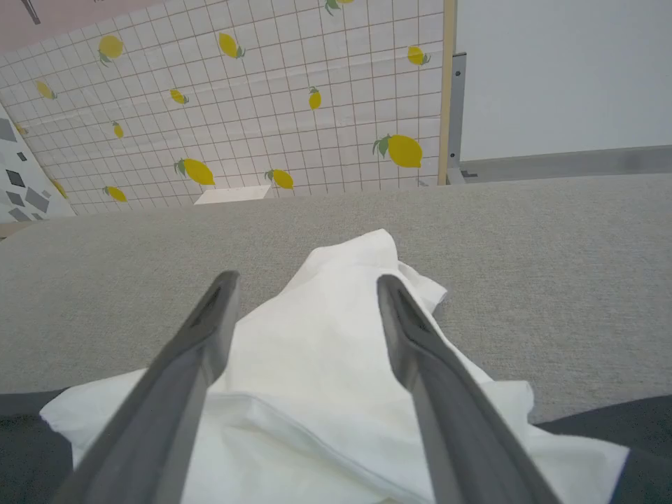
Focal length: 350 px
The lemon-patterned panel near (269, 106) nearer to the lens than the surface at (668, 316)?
no
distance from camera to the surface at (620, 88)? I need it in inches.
34.5 inches from the camera.
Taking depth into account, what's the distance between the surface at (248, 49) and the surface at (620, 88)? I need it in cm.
Estimated: 88.6 centimetres.
